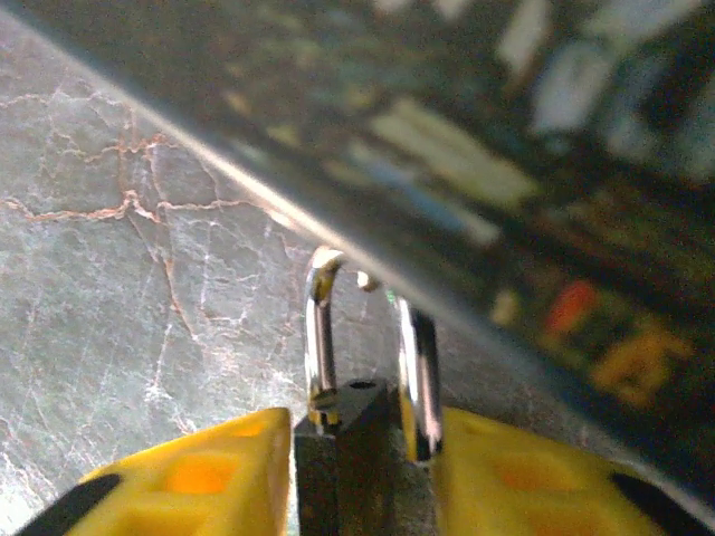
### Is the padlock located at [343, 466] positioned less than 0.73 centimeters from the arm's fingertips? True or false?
False

